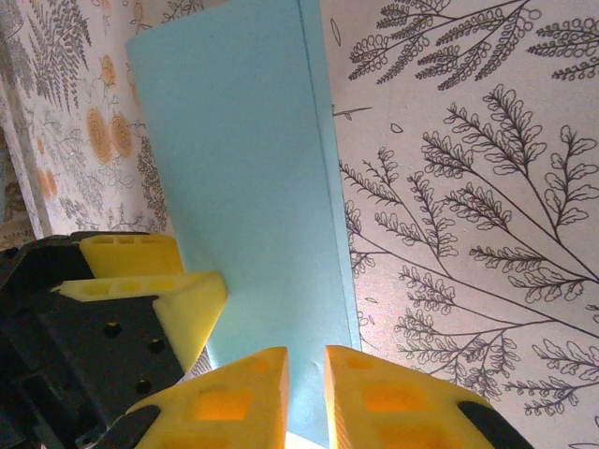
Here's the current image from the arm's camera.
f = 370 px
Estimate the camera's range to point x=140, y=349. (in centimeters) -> It's 13.5cm away.
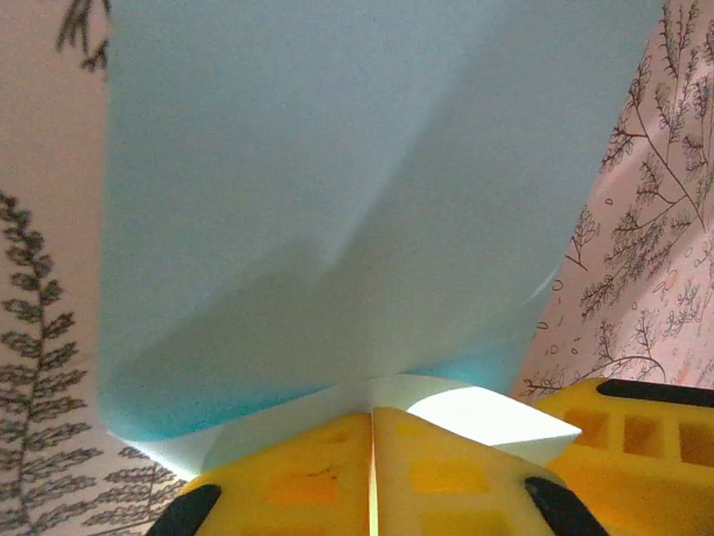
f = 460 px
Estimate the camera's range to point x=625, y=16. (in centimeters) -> It's 9.9cm away.
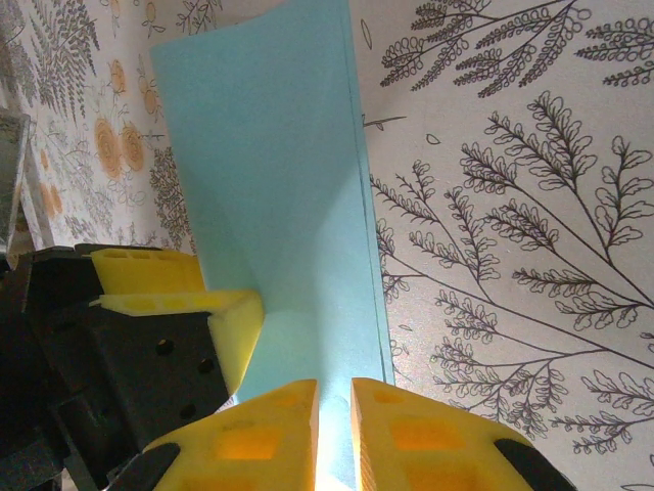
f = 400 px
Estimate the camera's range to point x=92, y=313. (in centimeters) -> It's 12.6cm away.
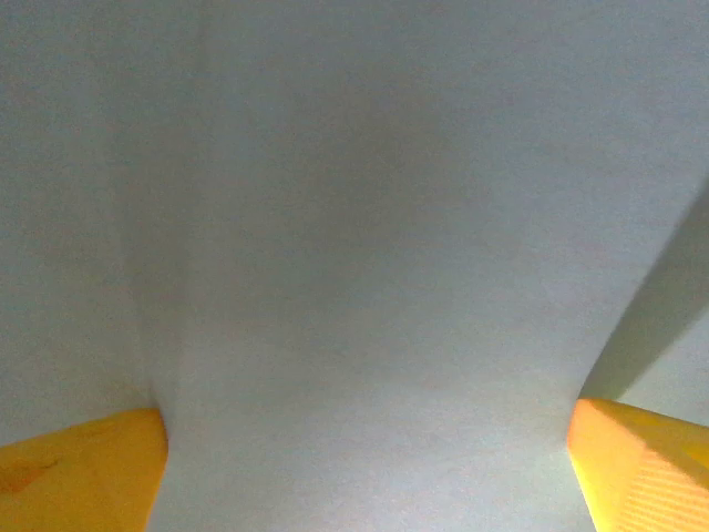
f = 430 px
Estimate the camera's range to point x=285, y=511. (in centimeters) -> It's 10.4cm away.
